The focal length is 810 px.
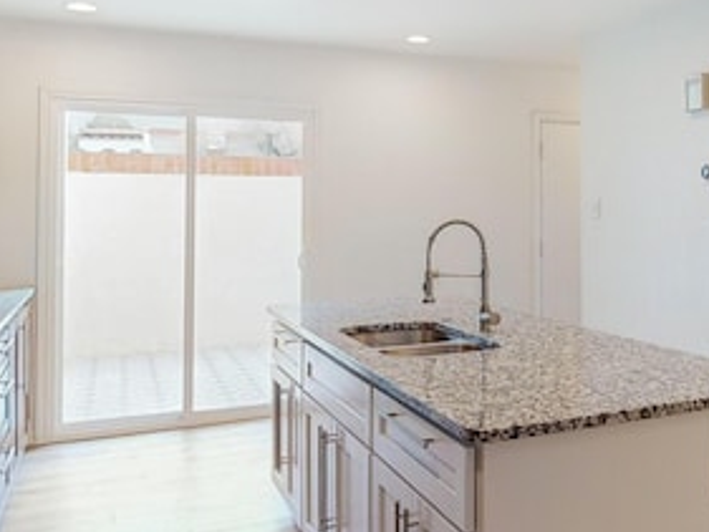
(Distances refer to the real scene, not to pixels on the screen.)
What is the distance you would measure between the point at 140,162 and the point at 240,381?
1559 mm

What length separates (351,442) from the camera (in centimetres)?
258

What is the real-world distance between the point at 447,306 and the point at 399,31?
2169mm

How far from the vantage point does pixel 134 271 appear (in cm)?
542

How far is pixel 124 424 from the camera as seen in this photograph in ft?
17.7

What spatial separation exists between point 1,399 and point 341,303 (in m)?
1.43

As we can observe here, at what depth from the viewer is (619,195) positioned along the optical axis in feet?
15.1

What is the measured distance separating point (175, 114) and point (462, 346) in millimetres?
3159

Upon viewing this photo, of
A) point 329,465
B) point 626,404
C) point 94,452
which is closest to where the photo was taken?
point 626,404

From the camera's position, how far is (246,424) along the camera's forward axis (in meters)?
5.50

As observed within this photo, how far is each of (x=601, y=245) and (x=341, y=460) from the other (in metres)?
2.70

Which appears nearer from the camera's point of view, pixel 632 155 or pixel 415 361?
pixel 415 361

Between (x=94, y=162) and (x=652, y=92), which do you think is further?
(x=94, y=162)

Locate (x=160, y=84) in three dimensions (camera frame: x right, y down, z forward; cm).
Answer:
(-116, -114, 533)

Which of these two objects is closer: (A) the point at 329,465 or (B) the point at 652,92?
(A) the point at 329,465

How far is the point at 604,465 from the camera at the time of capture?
1789 mm

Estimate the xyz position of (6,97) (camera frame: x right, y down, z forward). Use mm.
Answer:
(-1944, -987, 5131)

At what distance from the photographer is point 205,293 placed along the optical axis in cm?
553

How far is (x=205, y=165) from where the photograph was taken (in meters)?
5.48

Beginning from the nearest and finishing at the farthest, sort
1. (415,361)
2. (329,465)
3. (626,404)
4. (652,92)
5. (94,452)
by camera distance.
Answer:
(626,404) → (415,361) → (329,465) → (652,92) → (94,452)

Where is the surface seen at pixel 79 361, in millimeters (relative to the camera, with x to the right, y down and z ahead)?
(-1606, 571, 5385)

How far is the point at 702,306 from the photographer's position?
3898mm

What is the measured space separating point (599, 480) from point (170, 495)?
2.86 meters
